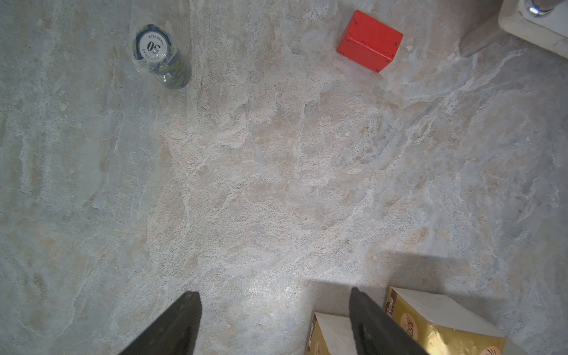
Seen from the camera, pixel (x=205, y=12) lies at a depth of two hundred twenty-four millimetres.
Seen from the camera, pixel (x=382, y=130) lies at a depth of two hundred forty-three millimetres.
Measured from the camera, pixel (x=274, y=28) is two hundred twenty-eight millimetres away.
